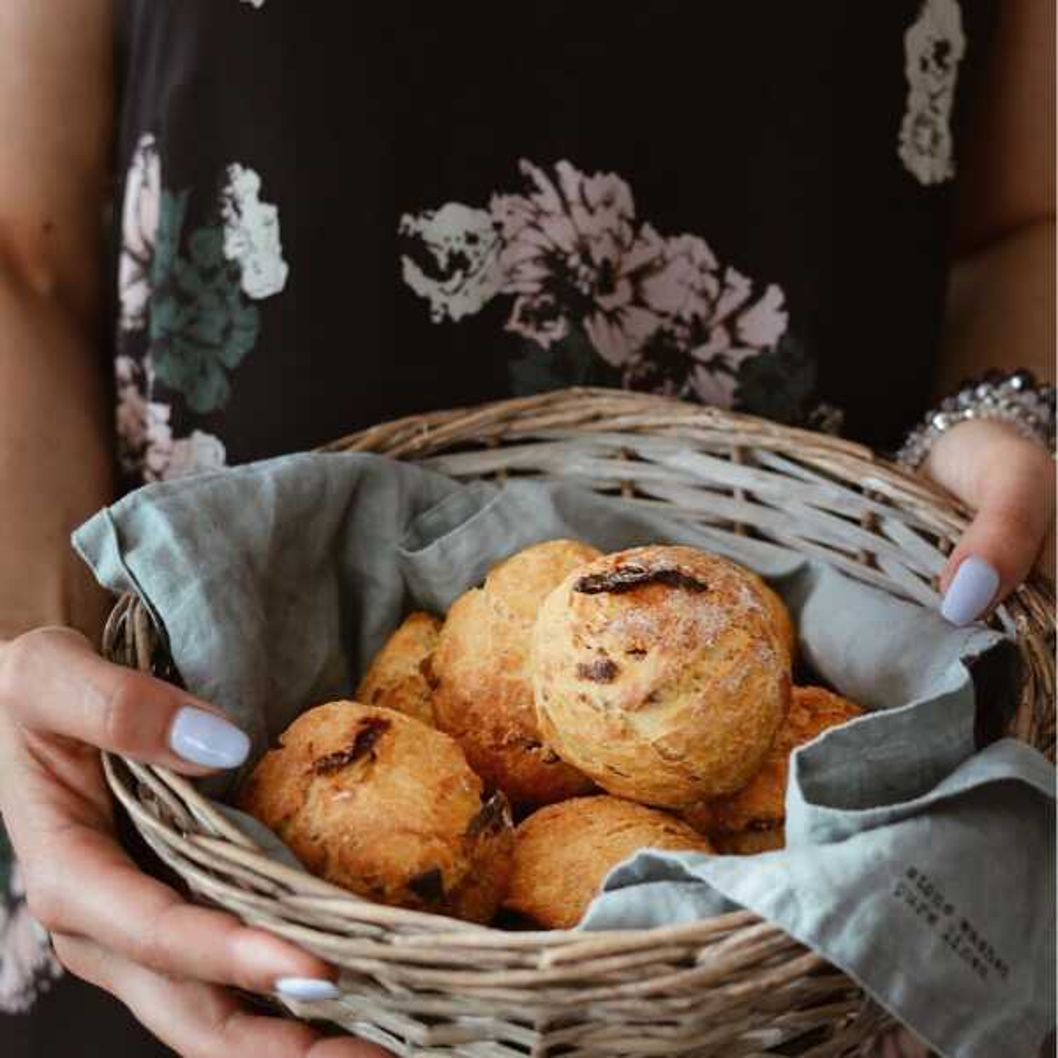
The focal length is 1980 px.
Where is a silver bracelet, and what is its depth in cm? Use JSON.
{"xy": [986, 406], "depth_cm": 64.4}
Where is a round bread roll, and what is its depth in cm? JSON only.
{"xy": [387, 812], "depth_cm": 49.8}
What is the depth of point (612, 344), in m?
0.657
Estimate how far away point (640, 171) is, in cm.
64.0
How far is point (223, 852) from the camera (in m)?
0.468
